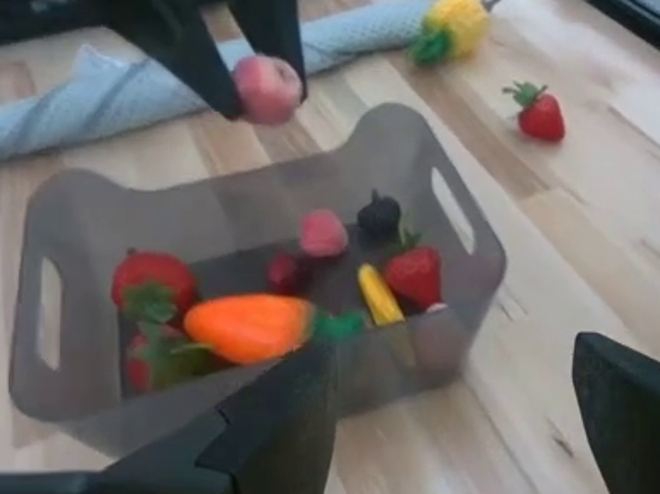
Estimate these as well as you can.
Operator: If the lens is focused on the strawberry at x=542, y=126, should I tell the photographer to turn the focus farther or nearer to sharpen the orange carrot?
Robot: nearer
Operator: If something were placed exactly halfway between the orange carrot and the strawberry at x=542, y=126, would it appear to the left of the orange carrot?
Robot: no
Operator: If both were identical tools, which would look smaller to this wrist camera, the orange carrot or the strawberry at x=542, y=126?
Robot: the strawberry
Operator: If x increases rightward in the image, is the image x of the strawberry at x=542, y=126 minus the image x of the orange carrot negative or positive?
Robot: positive
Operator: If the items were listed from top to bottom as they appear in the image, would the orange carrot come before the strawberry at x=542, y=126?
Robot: no
